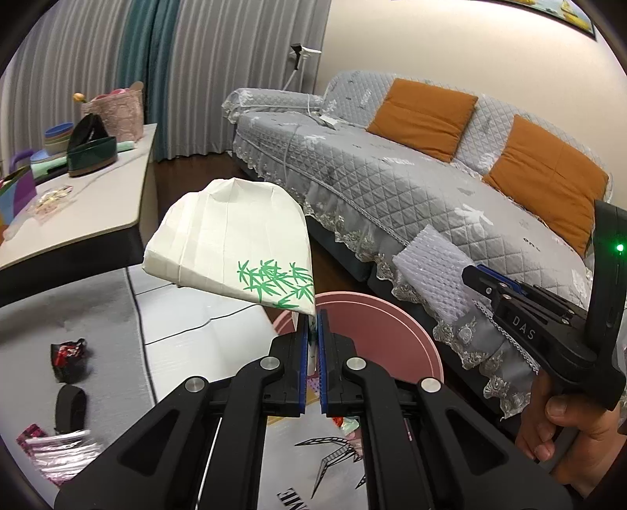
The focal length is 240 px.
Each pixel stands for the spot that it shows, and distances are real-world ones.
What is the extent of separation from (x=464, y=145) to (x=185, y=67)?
6.613ft

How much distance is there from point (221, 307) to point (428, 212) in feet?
1.476

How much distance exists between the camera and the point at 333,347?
88 mm

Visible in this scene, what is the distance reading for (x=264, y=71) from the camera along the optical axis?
165.4 cm

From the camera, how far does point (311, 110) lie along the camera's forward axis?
61.62 inches

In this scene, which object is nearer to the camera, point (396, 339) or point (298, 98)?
point (396, 339)

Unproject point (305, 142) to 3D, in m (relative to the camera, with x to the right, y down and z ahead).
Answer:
(-0.031, -0.405, 0.800)

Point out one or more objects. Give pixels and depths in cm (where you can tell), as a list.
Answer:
- low table (78,216)
- shiny packet (59,455)
- cream paper bag (231,239): 9.8 cm
- pink bin (376,334): 39.7 cm

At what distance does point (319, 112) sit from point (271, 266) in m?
1.876

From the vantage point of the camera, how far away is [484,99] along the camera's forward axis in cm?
75.0

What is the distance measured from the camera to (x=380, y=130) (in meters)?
1.106

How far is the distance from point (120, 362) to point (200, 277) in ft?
0.712

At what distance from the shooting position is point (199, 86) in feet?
4.724

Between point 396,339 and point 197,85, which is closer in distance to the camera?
point 396,339

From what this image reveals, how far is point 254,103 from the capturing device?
4.375ft

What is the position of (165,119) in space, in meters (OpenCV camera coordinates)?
(-1.183, -1.092, 1.436)

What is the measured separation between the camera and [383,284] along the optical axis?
0.681 metres

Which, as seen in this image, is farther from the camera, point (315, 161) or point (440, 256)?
point (315, 161)
